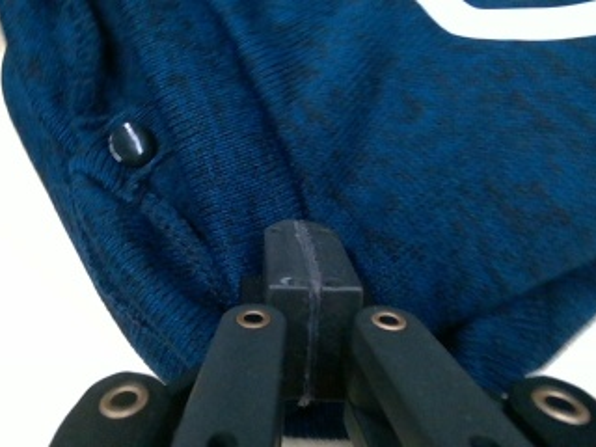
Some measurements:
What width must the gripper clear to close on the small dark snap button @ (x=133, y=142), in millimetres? approximately 13 millimetres
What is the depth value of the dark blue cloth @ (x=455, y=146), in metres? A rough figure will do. approximately 0.12 metres
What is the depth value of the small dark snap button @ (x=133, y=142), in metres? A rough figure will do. approximately 0.12 metres
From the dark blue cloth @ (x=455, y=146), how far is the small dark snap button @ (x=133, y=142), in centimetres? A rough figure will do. approximately 10 centimetres
